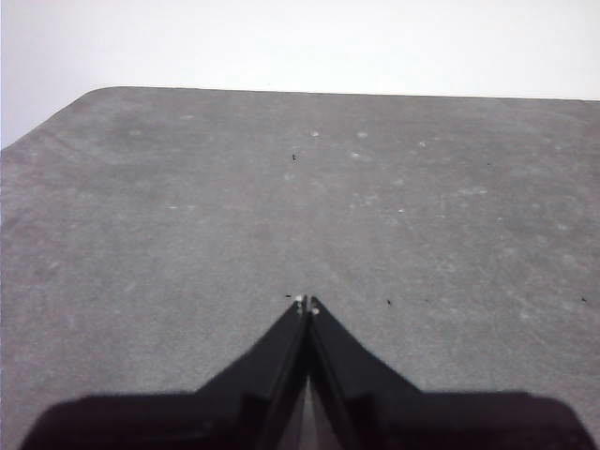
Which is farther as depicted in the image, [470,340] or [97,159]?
[97,159]

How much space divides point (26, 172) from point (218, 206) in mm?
228

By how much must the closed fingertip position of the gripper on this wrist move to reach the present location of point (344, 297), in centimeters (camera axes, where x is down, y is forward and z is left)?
(2.6, 18.0, -2.8)

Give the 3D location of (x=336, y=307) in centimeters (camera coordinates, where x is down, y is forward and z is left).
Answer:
(5.8, 30.5, -2.1)

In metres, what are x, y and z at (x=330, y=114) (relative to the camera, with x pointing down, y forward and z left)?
(-0.172, 0.660, -0.037)

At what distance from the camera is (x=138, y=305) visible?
0.301m

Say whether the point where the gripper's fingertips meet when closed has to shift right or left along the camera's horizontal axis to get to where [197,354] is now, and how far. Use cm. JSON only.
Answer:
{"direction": "left", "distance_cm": 6.8}

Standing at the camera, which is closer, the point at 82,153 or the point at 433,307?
the point at 433,307

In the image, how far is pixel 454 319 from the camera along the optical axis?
29.9 cm

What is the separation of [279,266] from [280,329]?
23.6cm

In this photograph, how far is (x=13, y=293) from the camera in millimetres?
307

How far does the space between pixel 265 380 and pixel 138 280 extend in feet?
0.879

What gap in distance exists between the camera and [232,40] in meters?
0.714

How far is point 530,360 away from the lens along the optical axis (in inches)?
10.62

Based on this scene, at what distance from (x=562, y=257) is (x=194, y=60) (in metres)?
0.630

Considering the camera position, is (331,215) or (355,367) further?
(331,215)

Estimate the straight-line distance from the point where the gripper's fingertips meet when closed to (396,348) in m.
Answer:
0.162

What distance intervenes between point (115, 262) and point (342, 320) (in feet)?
0.608

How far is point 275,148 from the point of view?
54.2 centimetres

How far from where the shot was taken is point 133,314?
0.293 metres

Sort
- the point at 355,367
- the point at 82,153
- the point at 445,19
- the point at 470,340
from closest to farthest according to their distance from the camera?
the point at 355,367 → the point at 470,340 → the point at 82,153 → the point at 445,19

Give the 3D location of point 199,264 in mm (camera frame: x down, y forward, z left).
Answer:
(31, 341, 86)

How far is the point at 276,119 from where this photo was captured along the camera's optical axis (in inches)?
25.03

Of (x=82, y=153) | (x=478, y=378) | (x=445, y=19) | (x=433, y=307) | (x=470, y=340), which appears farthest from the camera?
(x=445, y=19)

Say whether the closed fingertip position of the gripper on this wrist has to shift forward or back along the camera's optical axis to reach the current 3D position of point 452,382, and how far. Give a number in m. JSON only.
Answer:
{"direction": "forward", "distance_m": 0.122}

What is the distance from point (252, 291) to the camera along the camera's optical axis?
316mm

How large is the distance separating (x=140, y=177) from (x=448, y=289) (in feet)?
1.100
